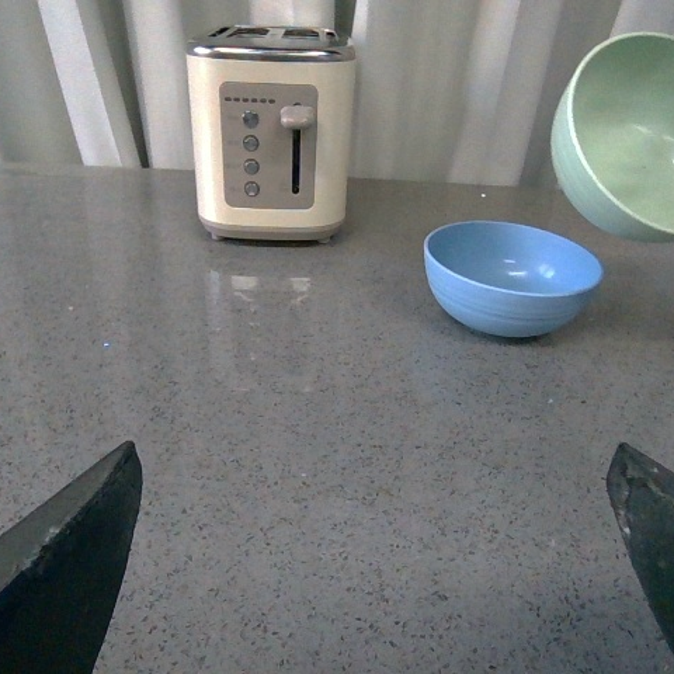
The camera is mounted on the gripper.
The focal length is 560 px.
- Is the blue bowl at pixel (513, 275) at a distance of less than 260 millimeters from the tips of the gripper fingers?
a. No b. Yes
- a
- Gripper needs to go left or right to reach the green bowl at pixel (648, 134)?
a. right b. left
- a
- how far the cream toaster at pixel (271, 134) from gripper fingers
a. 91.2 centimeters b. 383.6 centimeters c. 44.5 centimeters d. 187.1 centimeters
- c
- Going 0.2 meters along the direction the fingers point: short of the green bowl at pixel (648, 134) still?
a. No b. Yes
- b
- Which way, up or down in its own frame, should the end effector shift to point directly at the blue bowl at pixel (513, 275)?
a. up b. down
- b
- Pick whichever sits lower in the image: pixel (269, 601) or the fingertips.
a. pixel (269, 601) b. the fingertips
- a
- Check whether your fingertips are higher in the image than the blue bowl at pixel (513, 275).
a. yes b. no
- b
